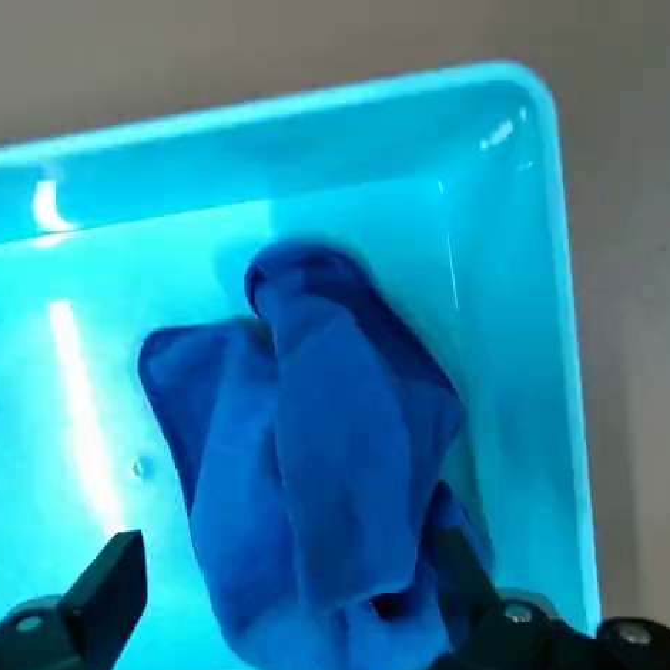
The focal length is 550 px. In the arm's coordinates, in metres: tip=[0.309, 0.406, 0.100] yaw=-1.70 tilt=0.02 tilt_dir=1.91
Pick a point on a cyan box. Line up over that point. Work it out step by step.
Cyan box: pixel (538, 285)
Spot straight below the gripper: (301, 501)
Error right in the image ≈ 0.070 m
Error up in the image ≈ 0.070 m
Image right, in the arm's axes = (cos(yaw), sin(yaw)) = (cos(-1.70), sin(-1.70)) = (-0.129, -0.992)
Image up, in the arm's axes = (-sin(yaw), cos(yaw)) = (0.992, -0.129)
Move = error right · image right + error up · image up = 0.070 · (-0.129, -0.992) + 0.070 · (0.992, -0.129) = (0.060, -0.078) m
Target = tip + move = (0.309, 0.406) + (0.060, -0.078) = (0.369, 0.328) m
Length of the move = √(0.060² + (-0.078)²) = 0.098 m
Already lined up (within 0.02 m)? 0.098 ≥ 0.02, so no
